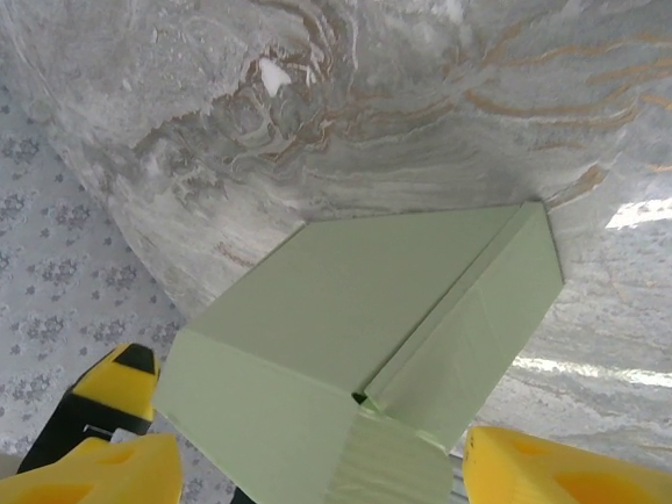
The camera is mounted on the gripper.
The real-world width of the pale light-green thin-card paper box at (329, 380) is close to 14.1 cm.
